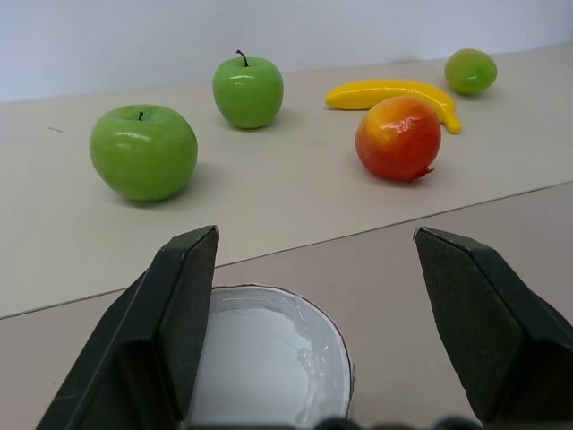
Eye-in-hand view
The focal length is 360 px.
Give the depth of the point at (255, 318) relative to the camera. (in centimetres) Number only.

9.8

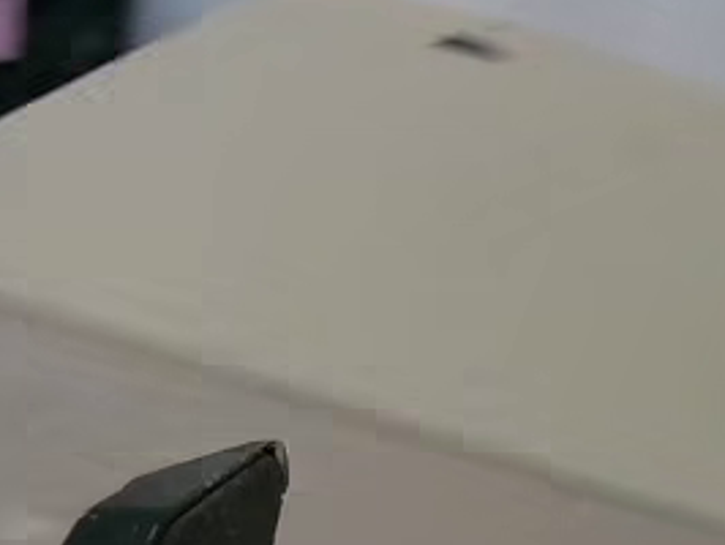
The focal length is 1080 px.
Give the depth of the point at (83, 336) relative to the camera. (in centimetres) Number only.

29.8

